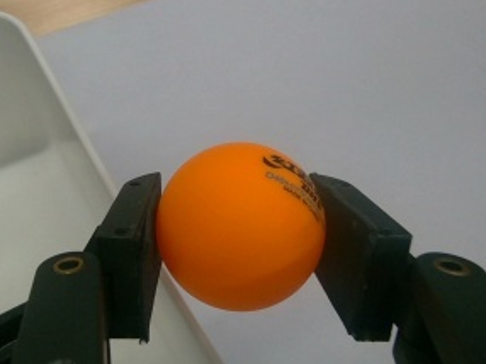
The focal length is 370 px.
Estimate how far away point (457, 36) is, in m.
0.343
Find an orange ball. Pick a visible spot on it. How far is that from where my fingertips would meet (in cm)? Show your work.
Where the fingertips would meet: pixel (230, 205), depth ≈ 11.2 cm
Orange ball: pixel (240, 213), depth ≈ 8.1 cm
Ahead = object depth − fingertip depth = 8.1 − 11.2 = -3.1 cm
Right of the fingertips ≈ 0.0 cm
Down from the fingertips ≈ 0.1 cm
Total distance = √(ahead² + right² + down²) = √((-3.1)² + 0.0² + 0.1²) = 3.1 cm
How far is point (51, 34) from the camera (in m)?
0.302
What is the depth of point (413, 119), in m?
0.294
